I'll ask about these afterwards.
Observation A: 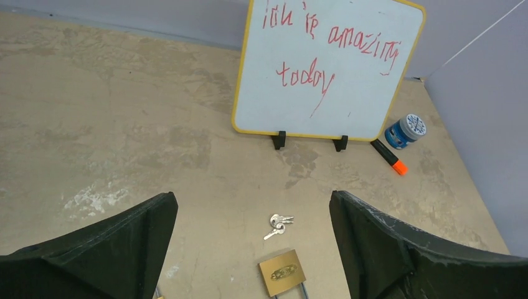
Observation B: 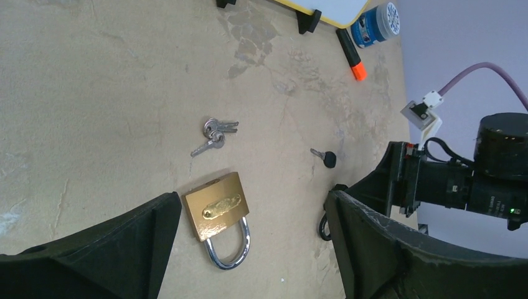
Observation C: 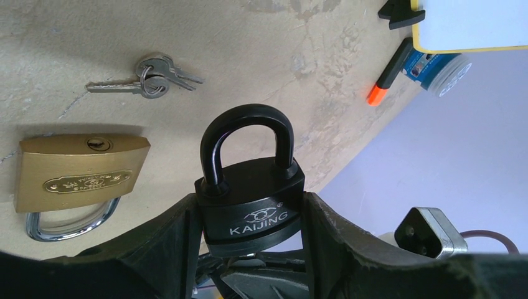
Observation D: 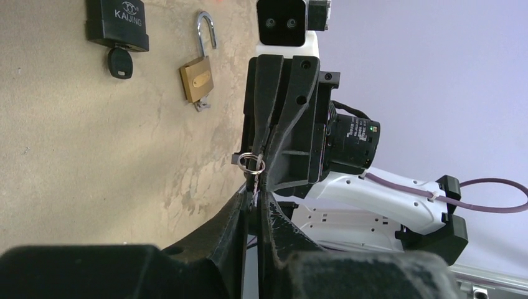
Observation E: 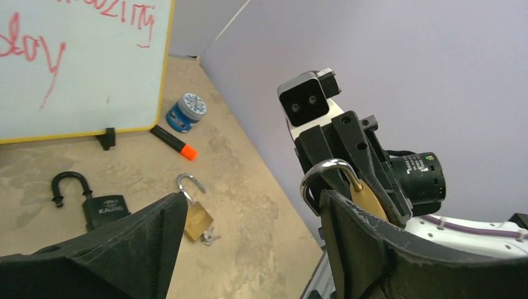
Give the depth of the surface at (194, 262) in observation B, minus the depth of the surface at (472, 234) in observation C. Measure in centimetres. -31.2 cm
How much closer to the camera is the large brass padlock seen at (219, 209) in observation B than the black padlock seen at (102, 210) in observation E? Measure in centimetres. 8.8 cm
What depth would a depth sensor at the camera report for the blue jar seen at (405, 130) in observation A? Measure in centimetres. 62.2 cm
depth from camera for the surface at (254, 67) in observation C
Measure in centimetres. 21.1 cm
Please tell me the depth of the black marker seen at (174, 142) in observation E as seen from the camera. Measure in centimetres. 55.8 cm
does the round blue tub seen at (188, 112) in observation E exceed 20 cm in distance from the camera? Yes
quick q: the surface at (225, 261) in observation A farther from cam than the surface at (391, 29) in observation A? No
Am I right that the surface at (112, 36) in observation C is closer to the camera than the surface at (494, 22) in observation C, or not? Yes
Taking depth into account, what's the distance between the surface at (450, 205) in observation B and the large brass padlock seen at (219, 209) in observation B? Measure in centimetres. 27.6 cm
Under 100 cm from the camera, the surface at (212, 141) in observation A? Yes
